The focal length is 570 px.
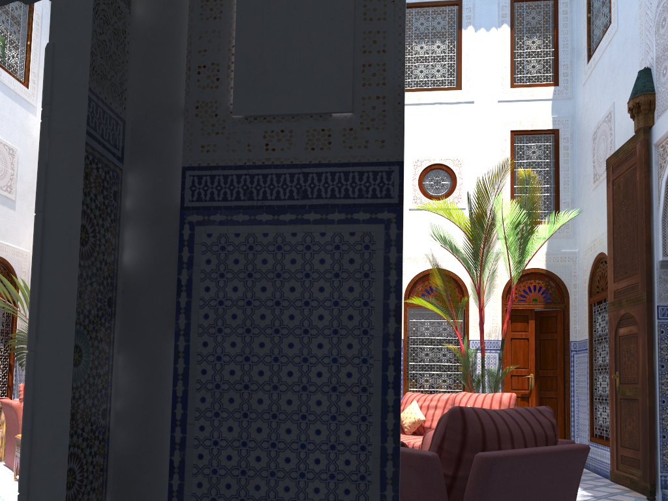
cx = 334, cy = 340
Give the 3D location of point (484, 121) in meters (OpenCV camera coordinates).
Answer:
(1.53, -2.24, 5.82)

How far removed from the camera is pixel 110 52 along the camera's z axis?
1182 millimetres

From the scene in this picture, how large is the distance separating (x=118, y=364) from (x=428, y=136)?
5318mm

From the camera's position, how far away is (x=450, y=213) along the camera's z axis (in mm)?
5093

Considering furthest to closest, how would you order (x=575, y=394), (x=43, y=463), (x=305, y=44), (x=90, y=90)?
(x=575, y=394), (x=305, y=44), (x=90, y=90), (x=43, y=463)

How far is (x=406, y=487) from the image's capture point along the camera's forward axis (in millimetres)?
1764

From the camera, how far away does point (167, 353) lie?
121cm

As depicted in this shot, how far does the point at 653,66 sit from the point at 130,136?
4010 millimetres

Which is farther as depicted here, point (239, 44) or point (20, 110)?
point (20, 110)

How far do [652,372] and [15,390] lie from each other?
581 cm

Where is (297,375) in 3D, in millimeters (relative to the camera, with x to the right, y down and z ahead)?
(-74, 70, 1162)

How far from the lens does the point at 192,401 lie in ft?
3.88

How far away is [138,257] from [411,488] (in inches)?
41.2

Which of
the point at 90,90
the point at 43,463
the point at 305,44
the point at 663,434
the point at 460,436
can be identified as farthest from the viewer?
the point at 663,434

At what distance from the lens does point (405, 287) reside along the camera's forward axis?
578 cm

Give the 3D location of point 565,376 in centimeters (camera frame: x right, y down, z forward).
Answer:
(225, 34, 556)

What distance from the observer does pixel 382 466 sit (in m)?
1.13

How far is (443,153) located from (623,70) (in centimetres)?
180

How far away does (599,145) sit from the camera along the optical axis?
16.4 feet

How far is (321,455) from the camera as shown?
1143 mm

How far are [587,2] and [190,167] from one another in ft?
18.8

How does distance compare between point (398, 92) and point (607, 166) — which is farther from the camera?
point (607, 166)

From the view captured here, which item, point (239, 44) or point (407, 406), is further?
point (407, 406)
